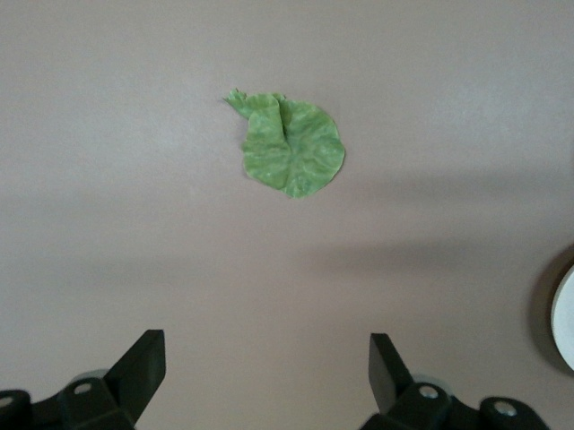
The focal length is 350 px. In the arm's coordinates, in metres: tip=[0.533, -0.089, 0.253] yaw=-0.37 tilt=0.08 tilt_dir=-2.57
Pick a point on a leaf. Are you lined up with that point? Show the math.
Leaf: pixel (293, 151)
Going straight down, the gripper lands at: (291, 237)
Error right in the image: about 0.004 m
Error up in the image: about 0.100 m
Image right, in the arm's axes = (cos(yaw), sin(yaw)) = (cos(-0.37), sin(-0.37)) = (0.932, -0.362)
Image up, in the arm's axes = (-sin(yaw), cos(yaw)) = (0.362, 0.932)
Move = error right * image right + error up * image up = 0.004 * (0.932, -0.362) + 0.100 * (0.362, 0.932) = (0.040, 0.092) m
Target = tip + move = (0.533, -0.089) + (0.040, 0.092) = (0.573, 0.003) m
Distance to move = sqrt(0.040^2 + 0.092^2) = 0.100 m
Lined up (within 0.02 m)? 0.100 >= 0.02, so no
